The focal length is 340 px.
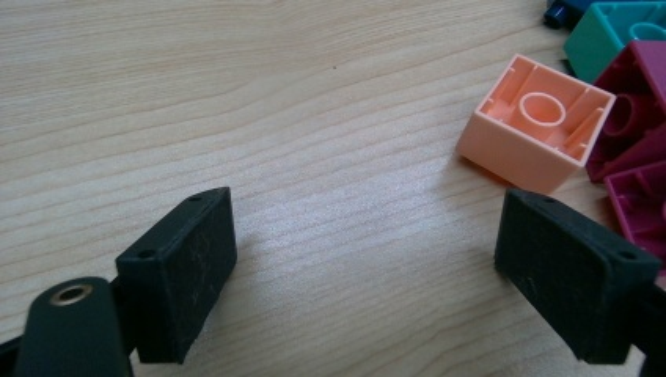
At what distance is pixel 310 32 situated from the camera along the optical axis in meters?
0.151

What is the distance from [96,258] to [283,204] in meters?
0.058

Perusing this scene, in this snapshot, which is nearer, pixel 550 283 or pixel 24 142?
pixel 550 283

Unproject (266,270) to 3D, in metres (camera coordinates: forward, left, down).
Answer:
(0.101, 0.020, 0.024)

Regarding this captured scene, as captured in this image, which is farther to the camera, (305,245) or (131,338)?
(305,245)

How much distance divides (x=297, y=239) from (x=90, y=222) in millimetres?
67

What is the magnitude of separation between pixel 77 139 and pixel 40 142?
1.3 cm

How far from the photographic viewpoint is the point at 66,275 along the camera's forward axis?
10.0cm

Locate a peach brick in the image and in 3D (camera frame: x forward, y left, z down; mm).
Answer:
(537,121), at (98, -59, -20)

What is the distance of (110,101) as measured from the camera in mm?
132

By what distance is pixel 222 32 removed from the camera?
5.95 inches

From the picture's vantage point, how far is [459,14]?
15.7 centimetres

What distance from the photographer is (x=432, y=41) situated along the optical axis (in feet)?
0.486

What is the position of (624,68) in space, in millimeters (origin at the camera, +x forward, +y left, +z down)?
(107, -92, -38)

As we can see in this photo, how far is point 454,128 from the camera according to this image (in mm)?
126

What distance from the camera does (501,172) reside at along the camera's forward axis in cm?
10.9

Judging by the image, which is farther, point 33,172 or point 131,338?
point 33,172

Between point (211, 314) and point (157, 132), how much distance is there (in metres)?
0.070
